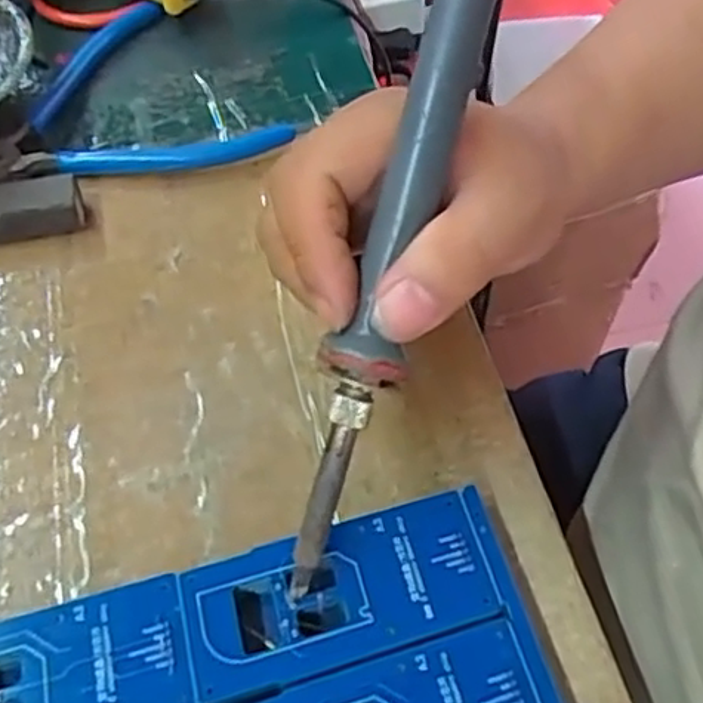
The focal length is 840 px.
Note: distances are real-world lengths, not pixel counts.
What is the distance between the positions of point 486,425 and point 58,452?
15.2cm

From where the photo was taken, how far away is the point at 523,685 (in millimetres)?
249

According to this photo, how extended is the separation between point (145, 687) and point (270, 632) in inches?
1.58

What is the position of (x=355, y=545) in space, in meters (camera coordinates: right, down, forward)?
(0.002, 0.058, 0.269)

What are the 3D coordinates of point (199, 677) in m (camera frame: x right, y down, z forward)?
(-0.042, 0.089, 0.250)

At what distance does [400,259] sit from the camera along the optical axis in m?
0.23

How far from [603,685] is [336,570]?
0.09 metres

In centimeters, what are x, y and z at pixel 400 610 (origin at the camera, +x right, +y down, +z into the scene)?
(1.5, 7.5, 26.0)

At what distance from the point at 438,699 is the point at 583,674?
5.1cm

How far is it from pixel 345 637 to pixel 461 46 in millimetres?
175

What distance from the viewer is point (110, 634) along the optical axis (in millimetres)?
255

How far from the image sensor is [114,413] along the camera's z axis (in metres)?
0.31

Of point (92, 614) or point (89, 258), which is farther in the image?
point (89, 258)

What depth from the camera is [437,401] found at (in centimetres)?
31.5

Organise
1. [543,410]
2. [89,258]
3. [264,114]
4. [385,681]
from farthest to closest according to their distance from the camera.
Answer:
[543,410] > [264,114] > [89,258] > [385,681]

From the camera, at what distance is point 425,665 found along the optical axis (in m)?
0.25

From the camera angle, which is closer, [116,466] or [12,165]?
[116,466]

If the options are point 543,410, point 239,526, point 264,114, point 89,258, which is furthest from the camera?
point 543,410

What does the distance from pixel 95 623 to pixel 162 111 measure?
0.781 ft

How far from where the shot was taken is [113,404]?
12.35 inches

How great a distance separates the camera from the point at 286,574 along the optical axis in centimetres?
26.5

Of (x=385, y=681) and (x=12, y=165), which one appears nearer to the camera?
(x=385, y=681)

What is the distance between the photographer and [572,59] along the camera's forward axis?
33.4 centimetres
